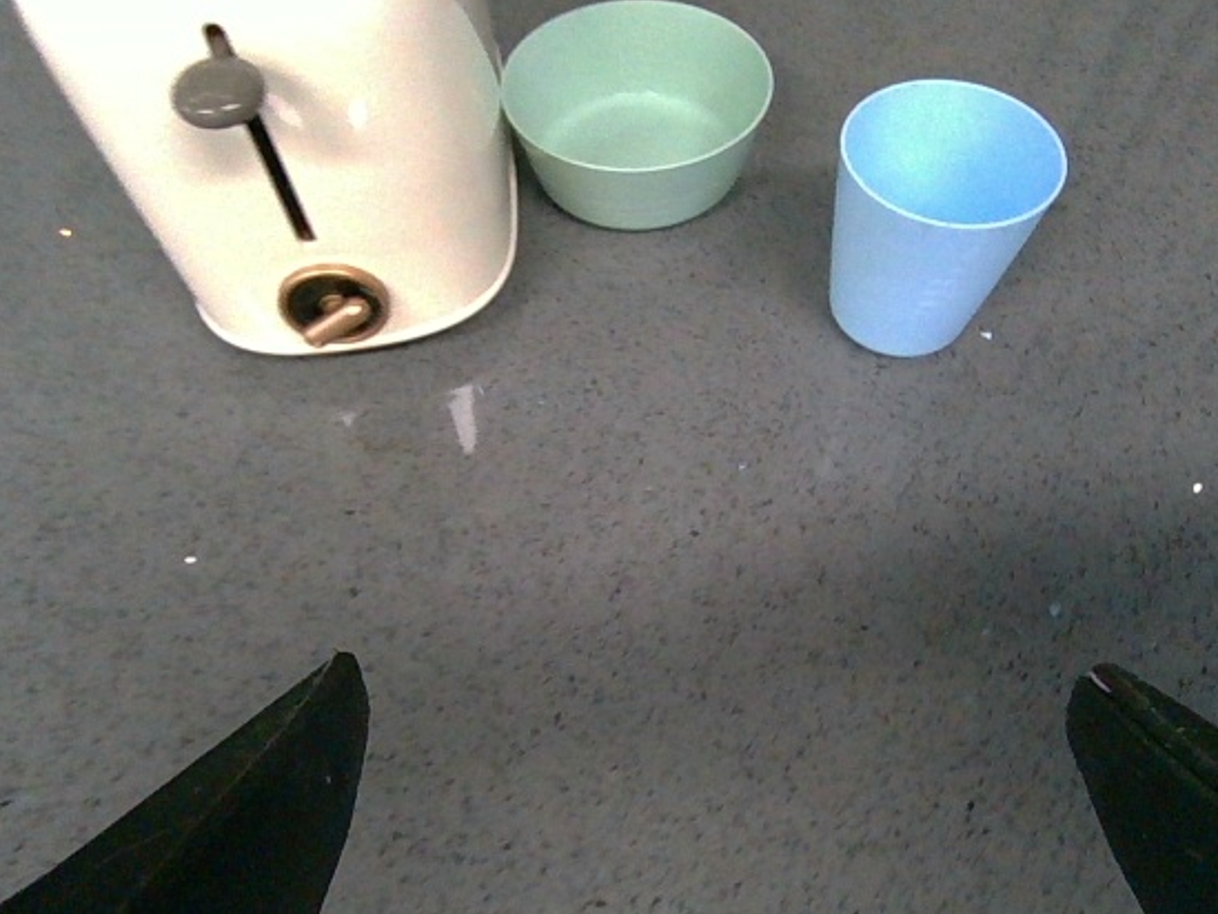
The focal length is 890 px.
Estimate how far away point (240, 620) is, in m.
0.309
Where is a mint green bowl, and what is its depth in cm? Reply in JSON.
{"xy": [635, 98], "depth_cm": 44.5}
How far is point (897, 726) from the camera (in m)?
0.284
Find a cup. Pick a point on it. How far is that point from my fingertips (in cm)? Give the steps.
Where the fingertips would meet: pixel (708, 692), depth ≈ 10.2 cm
Cup: pixel (950, 169), depth ≈ 34.8 cm
Ahead = object depth − fingertip depth = 34.8 − 10.2 = 24.6 cm
Right of the fingertips ≈ 11.7 cm
Down from the fingertips ≈ -15.4 cm
Distance = √(ahead² + right² + down²) = √(24.6² + 11.7² + (-15.4)²) = 31.3 cm
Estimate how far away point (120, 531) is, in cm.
32.8
